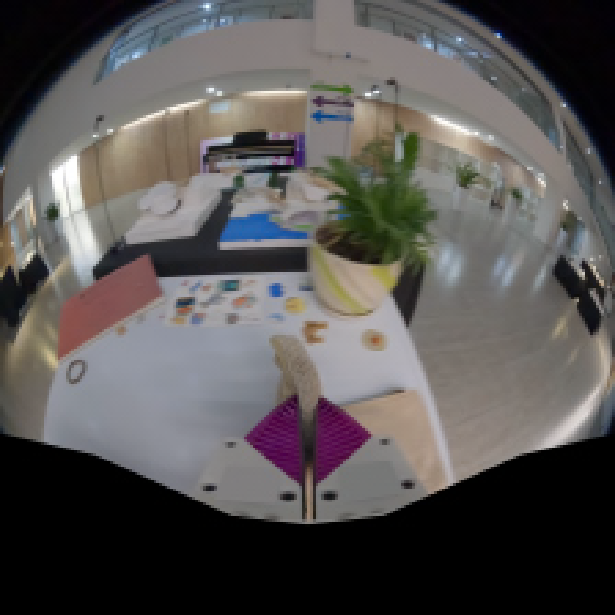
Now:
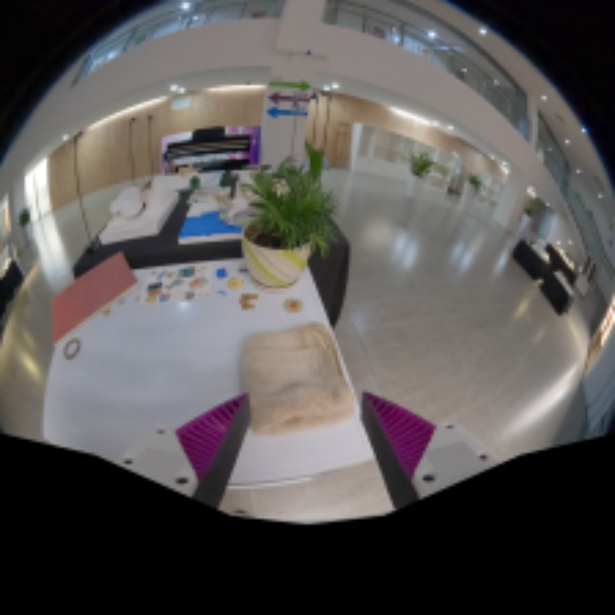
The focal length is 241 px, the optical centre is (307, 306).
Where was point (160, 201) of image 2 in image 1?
[199, 199]
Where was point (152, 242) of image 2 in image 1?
[186, 246]
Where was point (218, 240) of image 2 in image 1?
[269, 246]
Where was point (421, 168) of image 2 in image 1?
[466, 180]
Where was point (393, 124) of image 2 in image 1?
[435, 133]
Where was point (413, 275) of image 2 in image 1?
[466, 294]
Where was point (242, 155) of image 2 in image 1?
[286, 160]
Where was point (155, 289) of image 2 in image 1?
[186, 306]
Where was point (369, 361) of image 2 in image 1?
hidden
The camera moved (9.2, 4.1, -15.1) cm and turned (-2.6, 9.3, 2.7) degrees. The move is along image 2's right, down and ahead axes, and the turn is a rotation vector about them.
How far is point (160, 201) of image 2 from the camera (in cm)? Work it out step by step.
Same point in image 1: (199, 199)
Lens distortion: too large to triangulate
Depth ≈ 90.9 cm
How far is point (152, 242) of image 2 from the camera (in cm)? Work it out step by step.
Same point in image 1: (186, 246)
Lens distortion: too large to triangulate
Depth ≈ 78.8 cm
